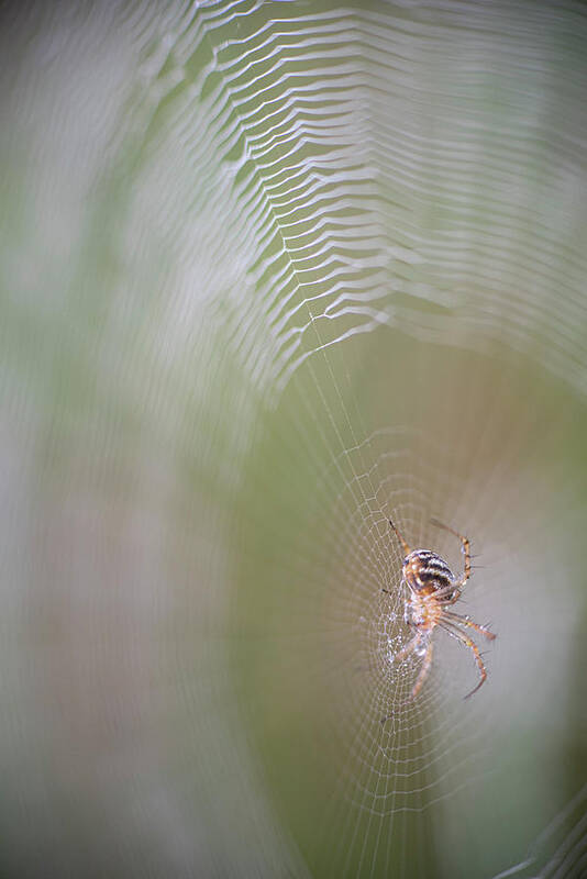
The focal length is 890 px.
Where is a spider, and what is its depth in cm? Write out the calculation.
Position in the image: (435, 604)
Edge pixels: (431, 521), (466, 697)
Size in the image = sqrt((466 - 431)^2 + (697 - 521)^2) = 179 px
True size: about 1.4 cm
Distance from the camera = focal length * true size / size in the image = 890 * 1.4 / 179 = 7.0 cm
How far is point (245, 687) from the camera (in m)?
0.058
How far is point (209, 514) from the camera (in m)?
0.056
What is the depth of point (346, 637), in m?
0.063
